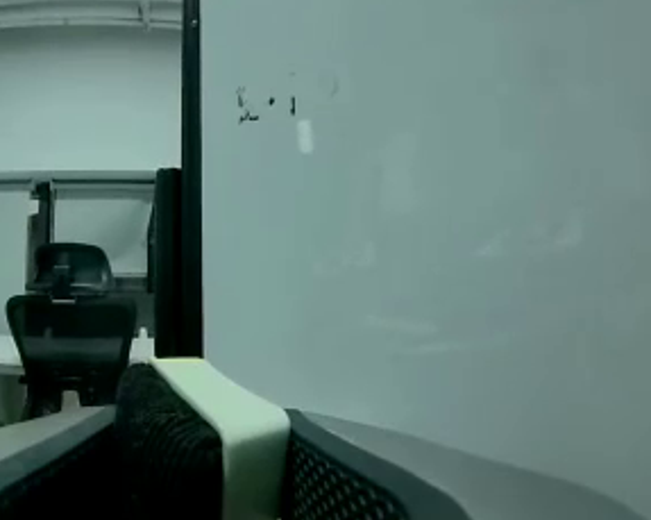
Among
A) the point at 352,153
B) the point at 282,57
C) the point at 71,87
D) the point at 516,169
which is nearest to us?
the point at 516,169

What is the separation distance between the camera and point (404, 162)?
139 mm

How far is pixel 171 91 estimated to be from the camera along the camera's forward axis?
1.956 meters

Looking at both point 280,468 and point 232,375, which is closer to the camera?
point 280,468

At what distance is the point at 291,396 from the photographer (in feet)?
0.538

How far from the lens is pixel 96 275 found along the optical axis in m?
1.063

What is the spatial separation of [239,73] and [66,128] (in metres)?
2.229

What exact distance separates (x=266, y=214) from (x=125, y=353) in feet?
4.185

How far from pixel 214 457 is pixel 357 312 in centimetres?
8.8

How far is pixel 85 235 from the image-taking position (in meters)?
1.873

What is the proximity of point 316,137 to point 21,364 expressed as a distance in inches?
60.50

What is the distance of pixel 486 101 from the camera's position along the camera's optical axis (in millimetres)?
122

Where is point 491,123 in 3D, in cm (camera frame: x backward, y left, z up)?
(-12.2, -6.2, 4.7)

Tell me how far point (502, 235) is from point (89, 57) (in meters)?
2.573

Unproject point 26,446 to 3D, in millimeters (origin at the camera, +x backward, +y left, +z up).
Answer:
(-53, 65, -46)

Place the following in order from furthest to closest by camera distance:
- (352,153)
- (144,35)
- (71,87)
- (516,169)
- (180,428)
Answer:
(144,35) > (71,87) > (352,153) > (516,169) > (180,428)

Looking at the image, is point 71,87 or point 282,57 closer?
point 282,57

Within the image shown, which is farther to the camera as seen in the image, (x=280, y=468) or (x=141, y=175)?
(x=141, y=175)

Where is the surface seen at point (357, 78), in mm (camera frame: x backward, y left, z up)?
(-150, -18, 81)

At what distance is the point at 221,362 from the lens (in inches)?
7.56

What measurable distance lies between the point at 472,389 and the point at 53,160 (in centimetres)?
235.5

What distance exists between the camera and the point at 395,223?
0.141m

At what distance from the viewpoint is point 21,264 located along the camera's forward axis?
1.564m
